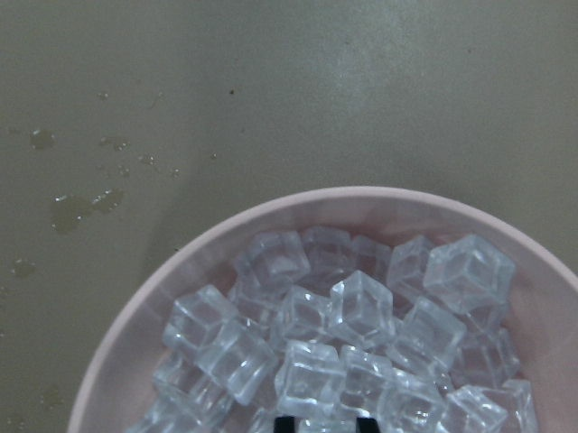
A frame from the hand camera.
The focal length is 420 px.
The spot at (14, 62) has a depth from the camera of 10 inches.
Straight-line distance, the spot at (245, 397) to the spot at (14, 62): 9 inches.
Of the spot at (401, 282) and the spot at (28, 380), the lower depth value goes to the spot at (401, 282).
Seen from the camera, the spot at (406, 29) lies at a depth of 10 inches.
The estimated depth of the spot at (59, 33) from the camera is 10 inches.
